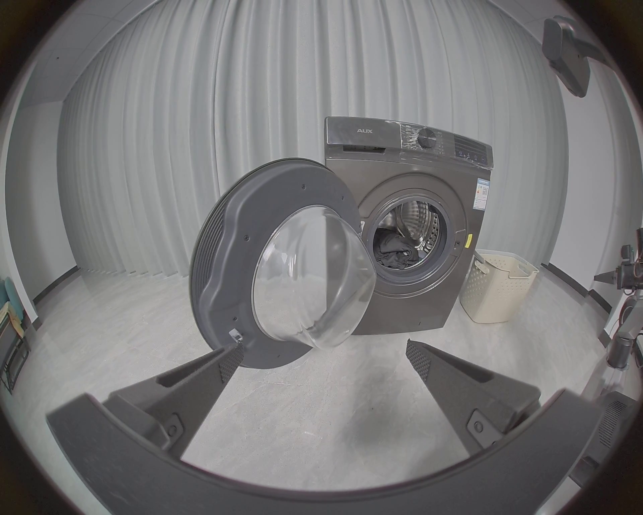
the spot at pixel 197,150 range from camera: 82.4 centimeters
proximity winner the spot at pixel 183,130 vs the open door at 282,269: The open door at 282,269
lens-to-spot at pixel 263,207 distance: 22.7 centimeters
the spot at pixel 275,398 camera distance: 50.1 centimeters
